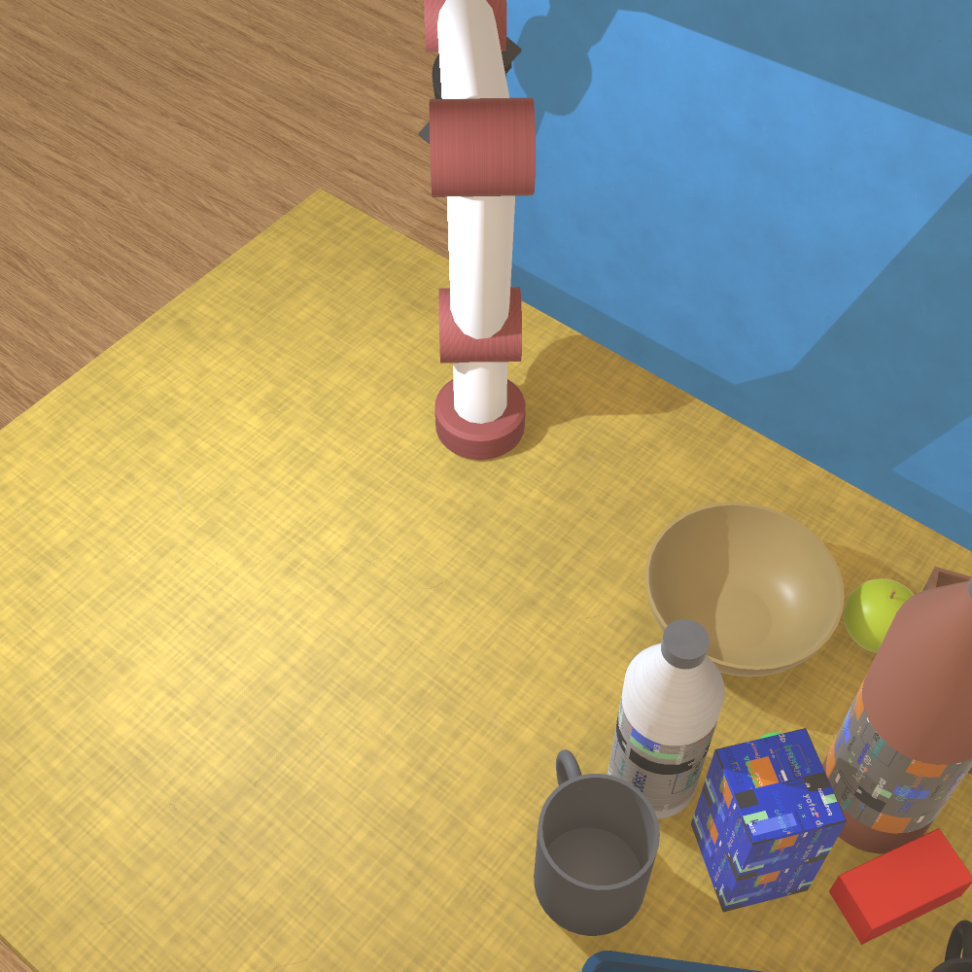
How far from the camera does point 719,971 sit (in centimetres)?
89.9

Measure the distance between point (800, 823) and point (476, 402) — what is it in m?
0.476

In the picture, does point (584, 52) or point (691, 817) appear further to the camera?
point (584, 52)

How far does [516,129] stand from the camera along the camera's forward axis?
842 mm

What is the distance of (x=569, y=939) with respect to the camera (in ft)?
3.044

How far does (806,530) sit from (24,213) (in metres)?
1.726

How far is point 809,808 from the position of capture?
0.850m

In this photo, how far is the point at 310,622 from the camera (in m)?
1.086

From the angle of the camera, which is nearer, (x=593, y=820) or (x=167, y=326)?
(x=593, y=820)

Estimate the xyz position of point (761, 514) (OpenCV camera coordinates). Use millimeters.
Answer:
(232, 24, 1090)

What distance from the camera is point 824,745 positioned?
1.020 meters

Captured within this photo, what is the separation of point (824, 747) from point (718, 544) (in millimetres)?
192

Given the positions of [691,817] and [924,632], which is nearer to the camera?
[924,632]

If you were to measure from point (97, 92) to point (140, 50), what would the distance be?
0.153m

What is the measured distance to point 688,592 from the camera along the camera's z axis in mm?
1098

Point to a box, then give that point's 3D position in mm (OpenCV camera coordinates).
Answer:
(900, 885), at (294, 284, 916)

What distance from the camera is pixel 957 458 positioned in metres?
1.405

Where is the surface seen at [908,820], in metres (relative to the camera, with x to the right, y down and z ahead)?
(0.300, 0.237, 0.916)
